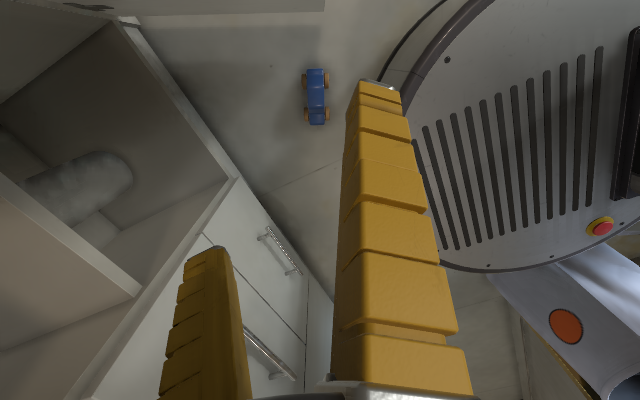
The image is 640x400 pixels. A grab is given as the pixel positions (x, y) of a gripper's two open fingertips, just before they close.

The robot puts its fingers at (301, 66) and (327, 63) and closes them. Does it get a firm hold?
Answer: No

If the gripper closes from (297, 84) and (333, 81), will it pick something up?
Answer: Yes

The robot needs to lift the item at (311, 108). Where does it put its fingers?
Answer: [[303, 99], [328, 98]]

